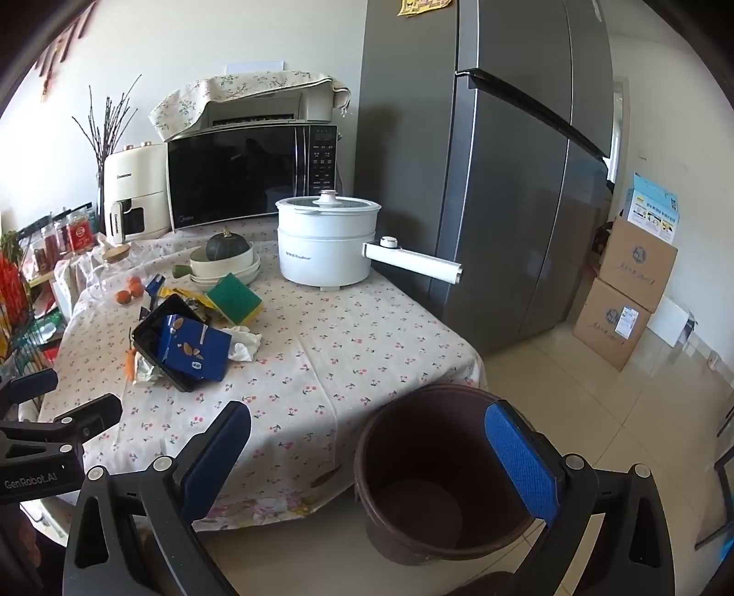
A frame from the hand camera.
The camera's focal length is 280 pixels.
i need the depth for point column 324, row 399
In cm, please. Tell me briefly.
Close to 33.5 centimetres.
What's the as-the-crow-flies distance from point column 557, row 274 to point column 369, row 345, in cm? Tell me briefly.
Estimated: 85.2 centimetres.
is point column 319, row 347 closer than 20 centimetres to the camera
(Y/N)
N.
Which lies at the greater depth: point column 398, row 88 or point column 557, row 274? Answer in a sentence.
Point column 557, row 274 sits farther back.
